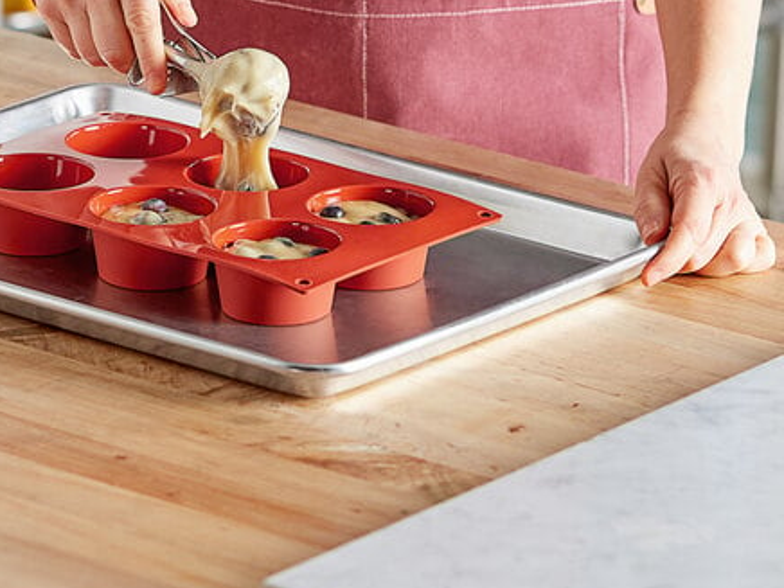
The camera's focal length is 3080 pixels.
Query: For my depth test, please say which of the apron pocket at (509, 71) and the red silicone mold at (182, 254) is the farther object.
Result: the apron pocket
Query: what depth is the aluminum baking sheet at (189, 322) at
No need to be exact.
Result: 170 centimeters
